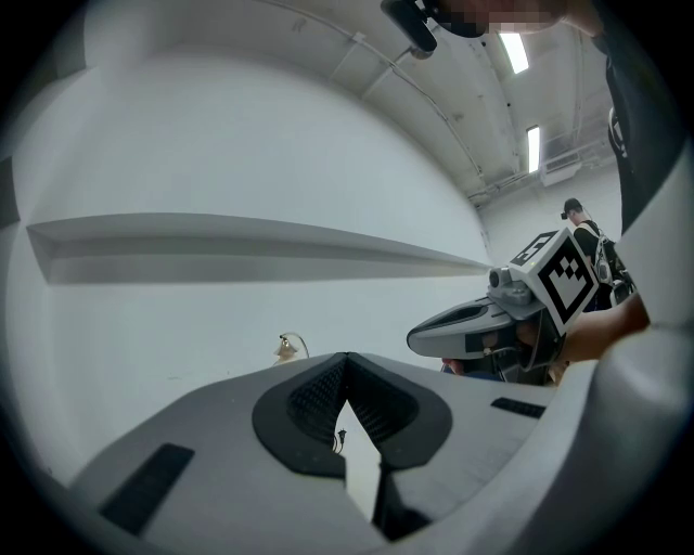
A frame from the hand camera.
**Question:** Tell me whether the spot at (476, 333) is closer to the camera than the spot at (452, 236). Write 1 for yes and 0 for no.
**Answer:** 1

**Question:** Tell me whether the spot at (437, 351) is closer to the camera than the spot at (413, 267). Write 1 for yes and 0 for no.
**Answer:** 1

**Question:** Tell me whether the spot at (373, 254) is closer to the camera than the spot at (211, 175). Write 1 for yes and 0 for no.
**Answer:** 0

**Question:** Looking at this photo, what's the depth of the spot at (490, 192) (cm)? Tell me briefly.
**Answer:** It's about 263.7 centimetres away.

